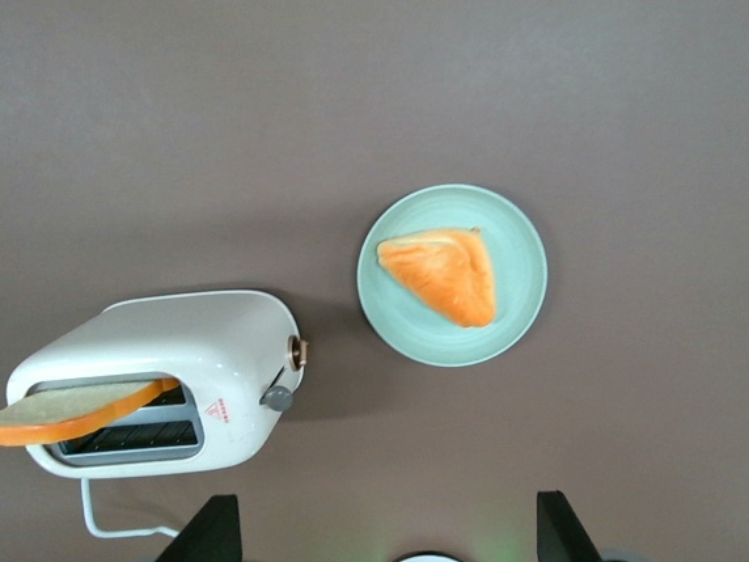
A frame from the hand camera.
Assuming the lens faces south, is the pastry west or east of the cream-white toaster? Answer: west
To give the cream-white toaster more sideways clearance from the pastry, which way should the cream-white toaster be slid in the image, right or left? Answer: left
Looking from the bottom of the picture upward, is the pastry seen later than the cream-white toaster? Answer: yes
